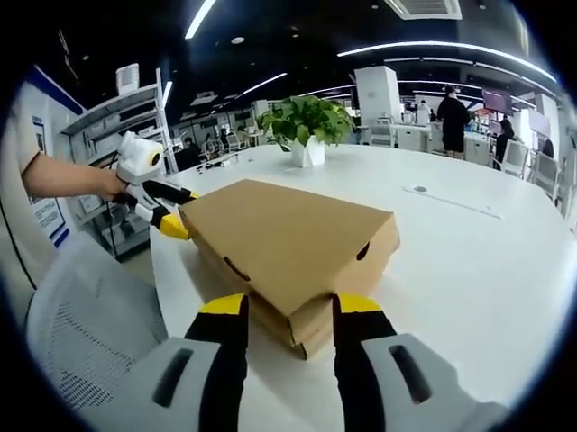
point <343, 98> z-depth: 202.5 inches.
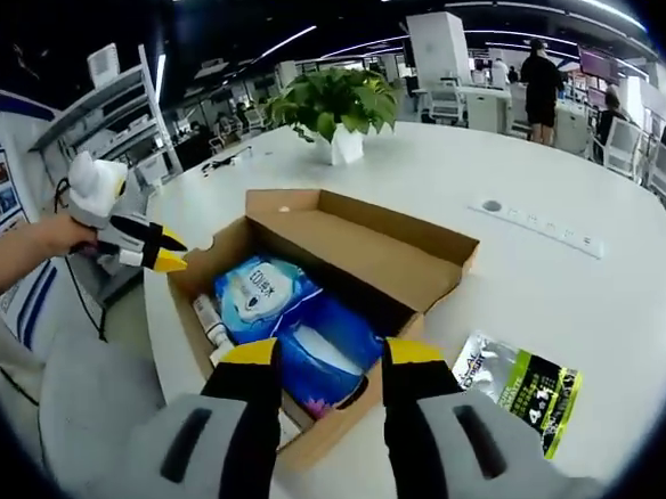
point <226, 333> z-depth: 10.2 inches.
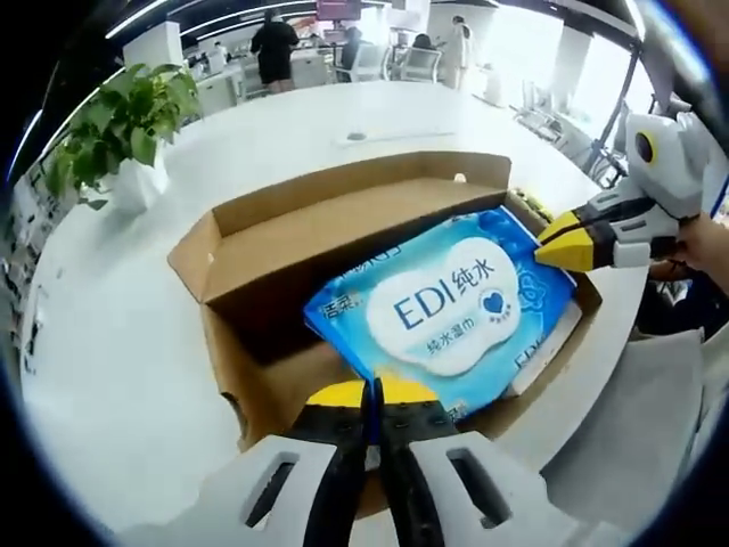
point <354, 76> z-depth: 73.7 inches.
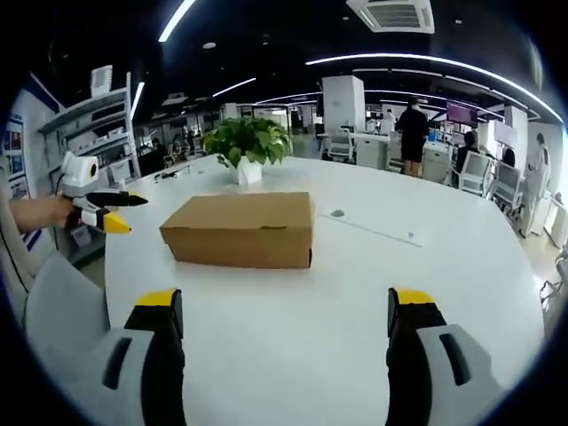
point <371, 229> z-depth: 16.6 inches.
